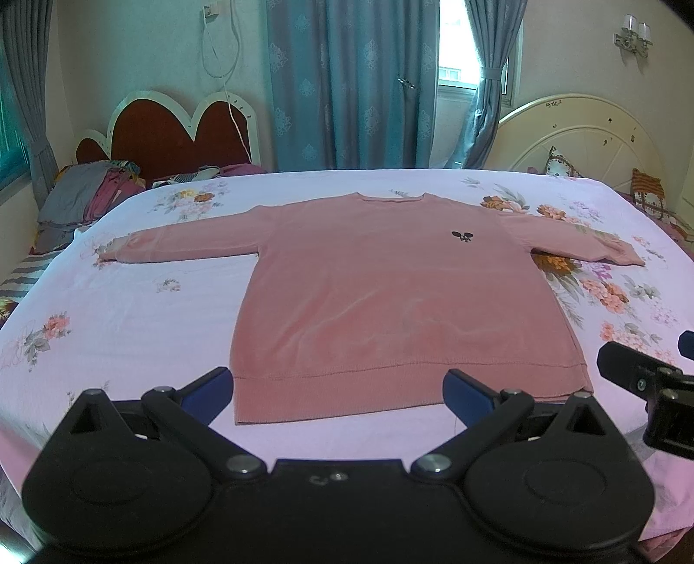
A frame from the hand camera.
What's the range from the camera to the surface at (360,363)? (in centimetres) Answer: I'd say 36.6 cm.
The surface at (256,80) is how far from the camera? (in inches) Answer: It's roughly 55.0 in from the lens.
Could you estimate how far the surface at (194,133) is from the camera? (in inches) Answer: That's 59.7 in.
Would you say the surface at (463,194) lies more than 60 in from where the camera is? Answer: nope
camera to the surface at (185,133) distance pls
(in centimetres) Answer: Roughly 151.1 cm from the viewpoint.
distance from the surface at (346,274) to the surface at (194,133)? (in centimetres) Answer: Somewhere around 157.5 cm.
